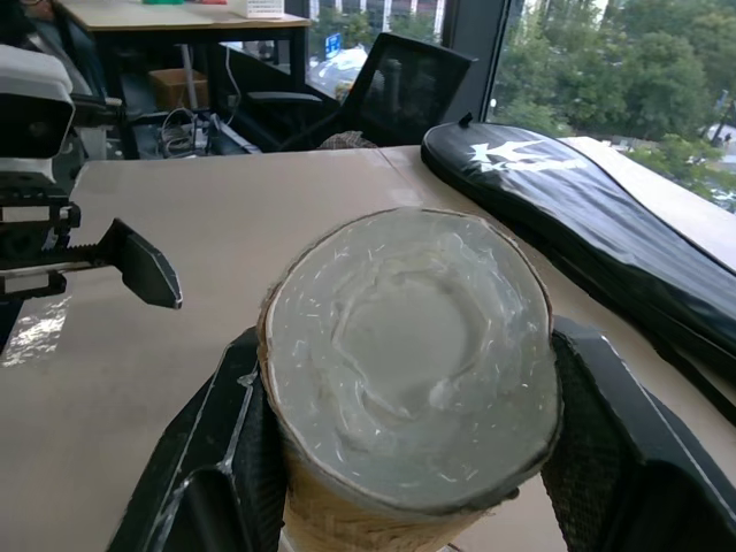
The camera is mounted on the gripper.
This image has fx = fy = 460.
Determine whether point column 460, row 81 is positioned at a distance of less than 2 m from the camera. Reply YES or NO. YES.
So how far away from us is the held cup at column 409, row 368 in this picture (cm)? ~7.6 cm.
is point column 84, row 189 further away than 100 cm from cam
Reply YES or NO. NO.
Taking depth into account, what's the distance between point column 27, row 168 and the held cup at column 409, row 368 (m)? ~0.230 m.
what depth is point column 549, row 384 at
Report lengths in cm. ~7.2 cm.
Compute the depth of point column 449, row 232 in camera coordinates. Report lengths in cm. ~8.8 cm.
